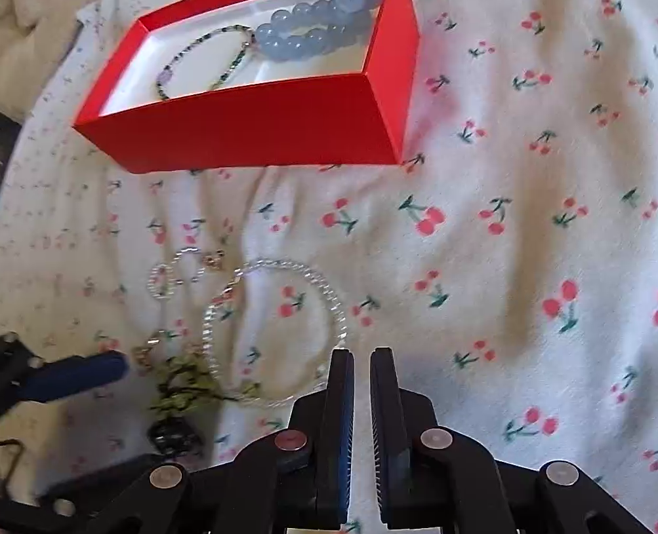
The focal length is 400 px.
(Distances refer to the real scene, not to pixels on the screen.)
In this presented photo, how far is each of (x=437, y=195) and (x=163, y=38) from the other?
0.203 metres

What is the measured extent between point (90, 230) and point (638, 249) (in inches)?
12.06

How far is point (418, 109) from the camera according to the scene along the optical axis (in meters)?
0.176

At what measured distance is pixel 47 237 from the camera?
28.2 centimetres

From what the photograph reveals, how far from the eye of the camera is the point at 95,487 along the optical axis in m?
0.121

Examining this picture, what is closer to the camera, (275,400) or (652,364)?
(652,364)

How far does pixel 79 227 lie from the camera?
0.255 meters

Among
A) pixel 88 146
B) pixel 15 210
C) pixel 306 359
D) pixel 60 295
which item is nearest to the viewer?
pixel 306 359

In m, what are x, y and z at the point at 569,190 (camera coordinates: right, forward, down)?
(0.090, 0.132, -0.029)

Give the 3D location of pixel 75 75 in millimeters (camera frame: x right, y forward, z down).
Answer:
(-334, 405, -243)

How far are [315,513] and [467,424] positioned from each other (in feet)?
0.253

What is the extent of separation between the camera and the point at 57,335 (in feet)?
0.775

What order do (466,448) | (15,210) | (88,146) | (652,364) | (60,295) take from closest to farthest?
(466,448) < (652,364) < (60,295) < (88,146) < (15,210)

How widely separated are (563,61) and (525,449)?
0.169 metres

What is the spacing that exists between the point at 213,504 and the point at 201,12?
0.821 ft

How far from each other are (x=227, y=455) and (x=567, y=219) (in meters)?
0.168

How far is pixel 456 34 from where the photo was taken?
0.180 m

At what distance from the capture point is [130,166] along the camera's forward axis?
0.750ft

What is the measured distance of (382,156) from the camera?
6.63 inches

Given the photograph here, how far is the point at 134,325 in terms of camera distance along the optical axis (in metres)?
0.205

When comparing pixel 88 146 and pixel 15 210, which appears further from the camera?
pixel 15 210

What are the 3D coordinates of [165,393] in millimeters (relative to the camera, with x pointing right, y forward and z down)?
(-83, 185, 63)

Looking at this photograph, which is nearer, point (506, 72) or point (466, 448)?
point (466, 448)
